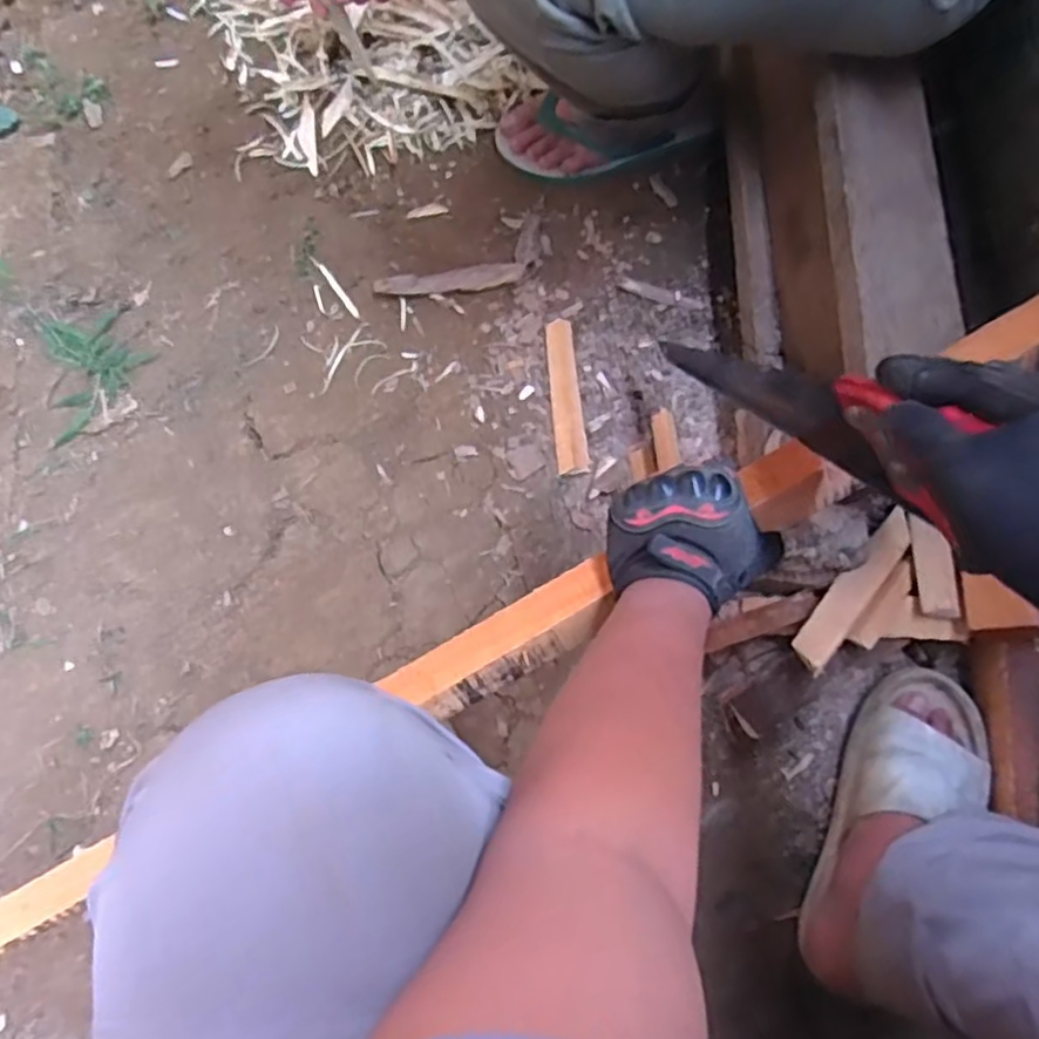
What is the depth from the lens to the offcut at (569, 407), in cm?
84.8
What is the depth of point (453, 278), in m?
0.880
